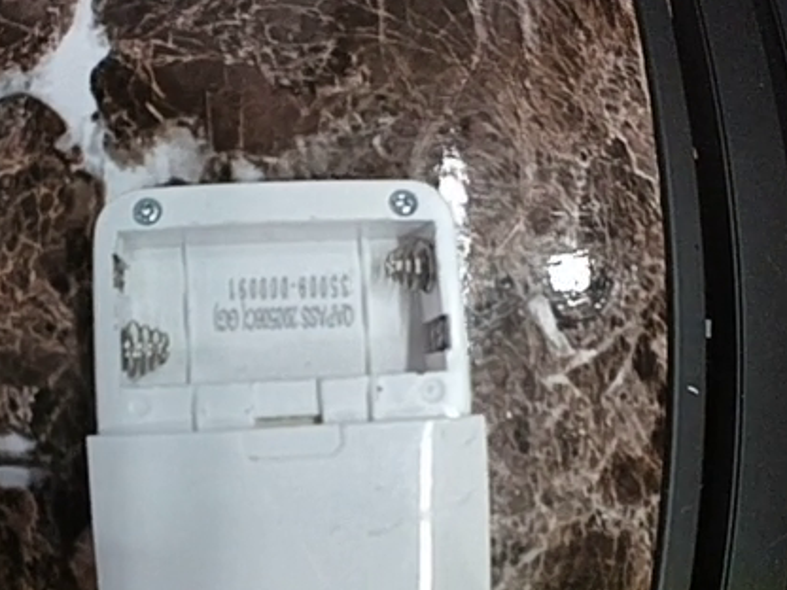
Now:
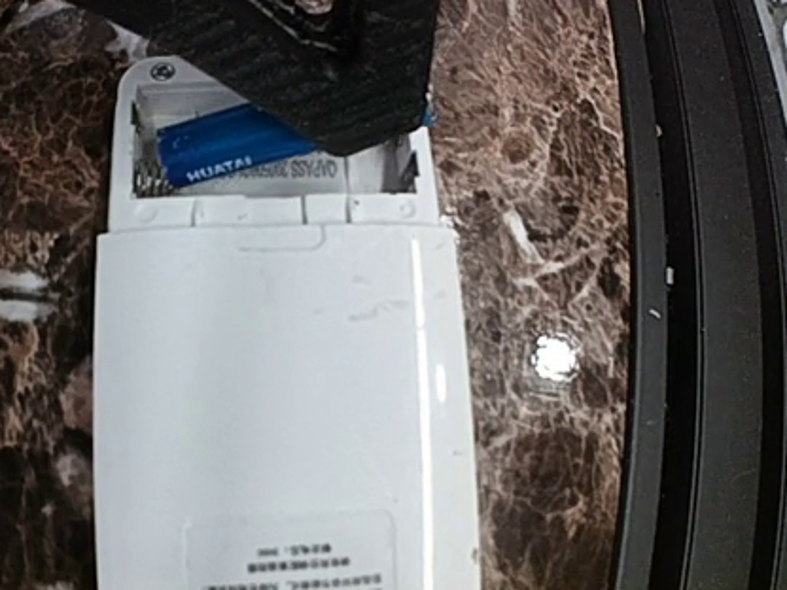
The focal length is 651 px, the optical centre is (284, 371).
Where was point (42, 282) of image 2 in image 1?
[30, 444]
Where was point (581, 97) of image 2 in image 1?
[612, 136]
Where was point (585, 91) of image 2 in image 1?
[615, 128]
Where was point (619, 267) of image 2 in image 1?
[656, 343]
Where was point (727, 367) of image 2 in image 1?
[766, 432]
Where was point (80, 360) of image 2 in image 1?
[84, 526]
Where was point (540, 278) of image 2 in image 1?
[571, 373]
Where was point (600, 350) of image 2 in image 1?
[634, 442]
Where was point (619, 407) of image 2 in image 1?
[653, 499]
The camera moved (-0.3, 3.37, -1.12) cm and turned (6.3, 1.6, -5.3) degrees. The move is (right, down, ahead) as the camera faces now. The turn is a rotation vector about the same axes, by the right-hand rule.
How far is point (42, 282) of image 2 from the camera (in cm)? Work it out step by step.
Same point in image 1: (30, 444)
Lens distortion: too large to triangulate
Depth by eye ≈ 10.7 cm
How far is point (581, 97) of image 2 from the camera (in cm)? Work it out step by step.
Same point in image 1: (612, 136)
Lens distortion: too large to triangulate
Depth by eye ≈ 12.5 cm
